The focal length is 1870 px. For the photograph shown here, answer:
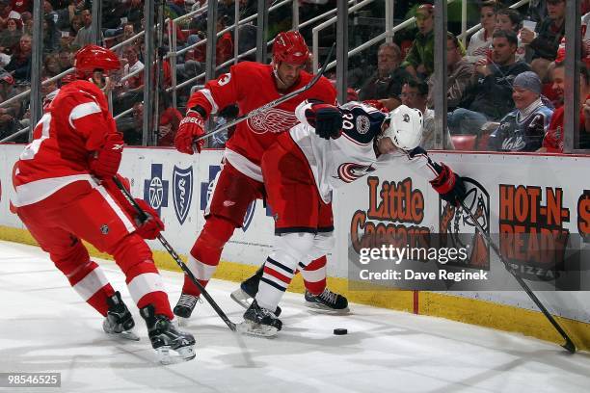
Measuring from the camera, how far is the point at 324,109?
7.93 metres

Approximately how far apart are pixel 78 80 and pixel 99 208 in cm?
65

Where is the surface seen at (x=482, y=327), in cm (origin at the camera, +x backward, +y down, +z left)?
(-885, 62, -89)

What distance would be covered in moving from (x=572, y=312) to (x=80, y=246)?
2133 millimetres

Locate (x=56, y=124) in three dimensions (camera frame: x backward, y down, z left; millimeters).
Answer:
(-7539, -290, 962)

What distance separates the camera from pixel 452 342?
817 cm

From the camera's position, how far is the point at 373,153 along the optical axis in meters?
8.30

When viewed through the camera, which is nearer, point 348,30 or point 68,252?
point 68,252

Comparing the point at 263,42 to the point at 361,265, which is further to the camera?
the point at 263,42

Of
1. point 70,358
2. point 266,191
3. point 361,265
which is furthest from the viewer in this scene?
point 361,265

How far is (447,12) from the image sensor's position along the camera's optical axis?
9875mm

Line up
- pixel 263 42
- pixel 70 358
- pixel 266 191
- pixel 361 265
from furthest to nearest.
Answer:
pixel 263 42
pixel 361 265
pixel 266 191
pixel 70 358

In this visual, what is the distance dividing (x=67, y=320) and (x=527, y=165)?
7.82 feet

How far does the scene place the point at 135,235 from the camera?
733cm

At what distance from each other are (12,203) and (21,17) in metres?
10.9

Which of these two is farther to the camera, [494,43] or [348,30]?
[348,30]

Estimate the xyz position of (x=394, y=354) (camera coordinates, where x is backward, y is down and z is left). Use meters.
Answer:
(-7.69, 0.65, -0.41)

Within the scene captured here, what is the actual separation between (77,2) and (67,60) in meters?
0.66

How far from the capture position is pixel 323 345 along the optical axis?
8.08 metres

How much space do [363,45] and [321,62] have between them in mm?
811

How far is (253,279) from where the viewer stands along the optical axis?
9.81m

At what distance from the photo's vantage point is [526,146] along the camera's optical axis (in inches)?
349

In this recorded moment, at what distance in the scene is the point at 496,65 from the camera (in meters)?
9.41
